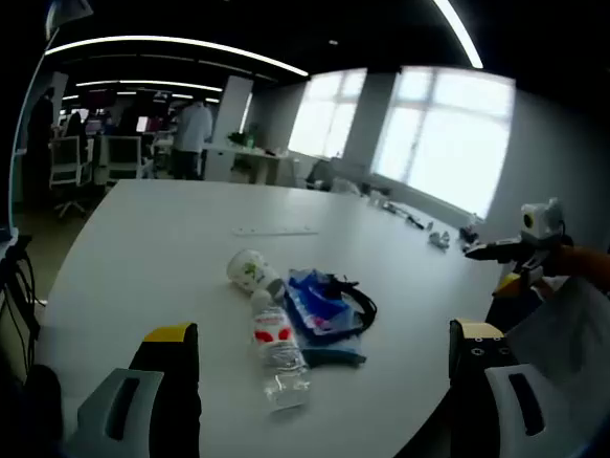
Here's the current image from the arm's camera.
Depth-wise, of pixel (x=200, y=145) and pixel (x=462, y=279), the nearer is pixel (x=462, y=279).
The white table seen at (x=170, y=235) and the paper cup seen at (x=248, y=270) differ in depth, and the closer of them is the paper cup.
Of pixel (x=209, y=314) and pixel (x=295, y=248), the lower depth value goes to pixel (x=209, y=314).
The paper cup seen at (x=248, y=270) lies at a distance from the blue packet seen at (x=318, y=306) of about 12.9 centimetres.
